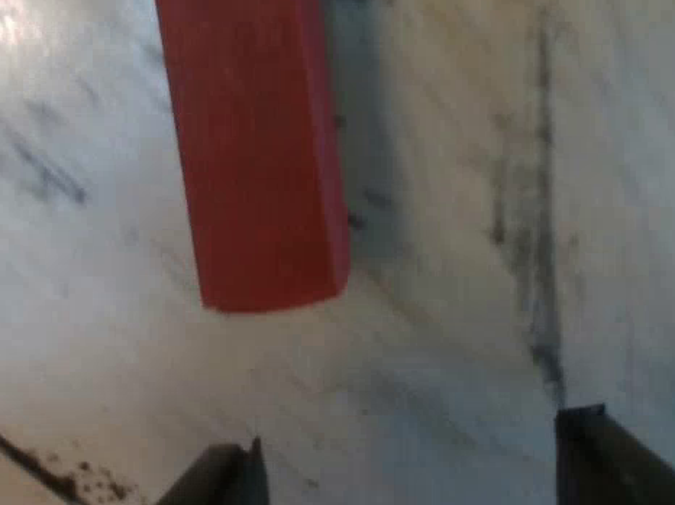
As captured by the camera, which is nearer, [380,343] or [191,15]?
[191,15]

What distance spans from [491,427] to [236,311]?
62 mm

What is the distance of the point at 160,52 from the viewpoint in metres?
0.14

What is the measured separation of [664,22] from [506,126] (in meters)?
0.03

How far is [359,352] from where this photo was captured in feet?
0.52

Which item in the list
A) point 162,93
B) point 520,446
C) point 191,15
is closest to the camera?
point 191,15

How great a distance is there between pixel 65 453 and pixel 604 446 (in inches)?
3.93

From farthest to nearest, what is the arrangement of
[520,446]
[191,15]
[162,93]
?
[520,446] → [162,93] → [191,15]

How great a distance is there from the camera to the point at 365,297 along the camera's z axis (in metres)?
0.15

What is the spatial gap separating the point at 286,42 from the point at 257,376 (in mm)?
68

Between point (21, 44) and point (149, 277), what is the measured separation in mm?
41

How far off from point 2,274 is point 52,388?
0.073 ft

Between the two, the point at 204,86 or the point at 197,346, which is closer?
the point at 204,86

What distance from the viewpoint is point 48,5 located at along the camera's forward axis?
139 millimetres

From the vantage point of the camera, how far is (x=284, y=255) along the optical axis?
0.12 metres

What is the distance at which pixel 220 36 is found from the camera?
0.372 ft

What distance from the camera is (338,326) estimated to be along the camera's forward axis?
0.512 feet

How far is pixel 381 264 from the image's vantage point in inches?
6.00

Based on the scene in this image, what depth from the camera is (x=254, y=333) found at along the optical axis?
15.6cm

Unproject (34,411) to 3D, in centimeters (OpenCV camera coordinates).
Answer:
(-5.4, 2.8, 16.0)

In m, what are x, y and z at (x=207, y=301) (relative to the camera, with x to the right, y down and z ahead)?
(-0.018, 0.007, 0.126)

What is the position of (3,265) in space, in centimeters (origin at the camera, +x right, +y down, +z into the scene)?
(-5.5, 0.2, 15.2)
